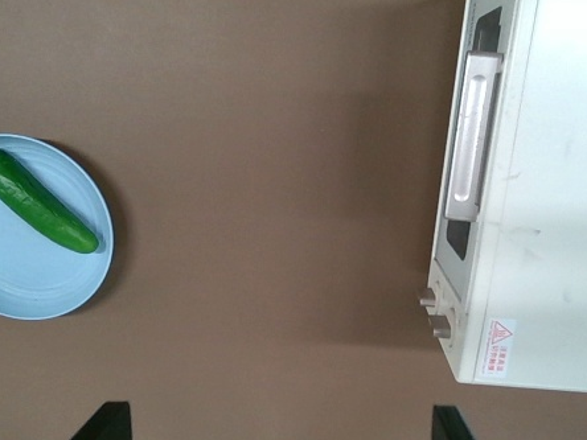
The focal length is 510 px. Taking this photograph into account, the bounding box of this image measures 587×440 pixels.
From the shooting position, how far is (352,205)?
607mm

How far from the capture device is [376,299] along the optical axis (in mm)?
635

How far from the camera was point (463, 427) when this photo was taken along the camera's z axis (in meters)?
0.120

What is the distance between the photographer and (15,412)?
703 mm

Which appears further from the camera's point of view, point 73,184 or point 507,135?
point 73,184

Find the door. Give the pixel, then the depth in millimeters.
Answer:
(471,149), 399 millimeters

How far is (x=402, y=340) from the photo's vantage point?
64.6 centimetres

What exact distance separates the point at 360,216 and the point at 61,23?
1.305ft

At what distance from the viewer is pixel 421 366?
2.145 feet

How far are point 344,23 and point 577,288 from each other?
36.0cm

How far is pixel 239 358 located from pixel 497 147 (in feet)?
1.419

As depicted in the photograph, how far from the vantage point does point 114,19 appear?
572 millimetres

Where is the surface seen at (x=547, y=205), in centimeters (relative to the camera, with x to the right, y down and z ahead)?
(19.9, -1.1, 38.7)

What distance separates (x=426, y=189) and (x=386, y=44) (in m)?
0.171

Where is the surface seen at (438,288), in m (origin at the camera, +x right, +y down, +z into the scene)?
(0.155, 0.074, 0.535)

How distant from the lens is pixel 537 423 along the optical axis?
66.2 centimetres

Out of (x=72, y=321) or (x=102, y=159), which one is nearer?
(x=102, y=159)
